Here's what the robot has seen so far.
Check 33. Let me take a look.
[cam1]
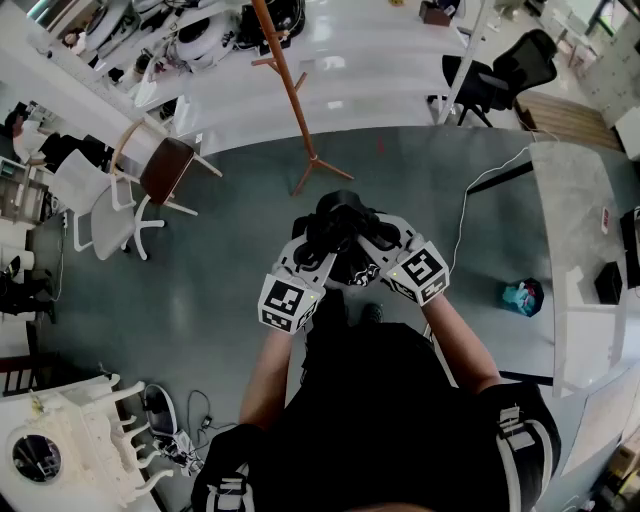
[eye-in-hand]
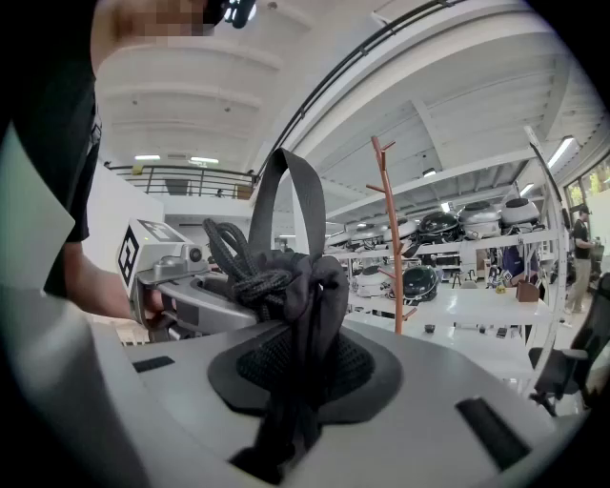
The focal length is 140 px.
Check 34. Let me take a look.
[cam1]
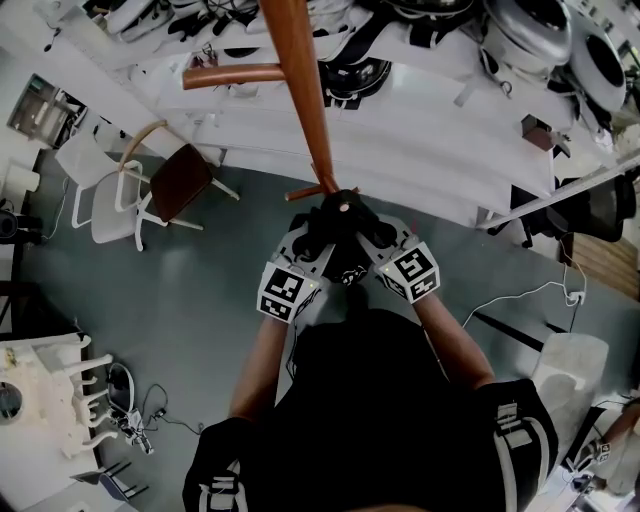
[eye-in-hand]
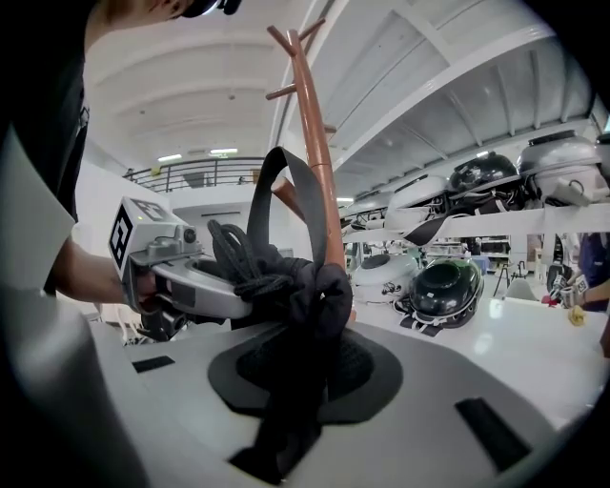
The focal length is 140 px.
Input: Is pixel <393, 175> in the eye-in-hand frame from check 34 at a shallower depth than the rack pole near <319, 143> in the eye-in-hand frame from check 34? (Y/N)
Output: N
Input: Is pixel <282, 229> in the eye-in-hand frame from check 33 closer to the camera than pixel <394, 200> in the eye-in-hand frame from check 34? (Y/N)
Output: N
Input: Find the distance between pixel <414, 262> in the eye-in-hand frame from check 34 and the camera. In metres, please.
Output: 0.82 m
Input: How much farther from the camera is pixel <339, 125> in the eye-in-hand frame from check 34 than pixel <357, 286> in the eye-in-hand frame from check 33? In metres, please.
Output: 0.28 m
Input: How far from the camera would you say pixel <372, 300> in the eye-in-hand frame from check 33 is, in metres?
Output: 1.17 m
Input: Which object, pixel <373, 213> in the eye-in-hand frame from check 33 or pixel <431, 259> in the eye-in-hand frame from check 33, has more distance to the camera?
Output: pixel <431, 259> in the eye-in-hand frame from check 33
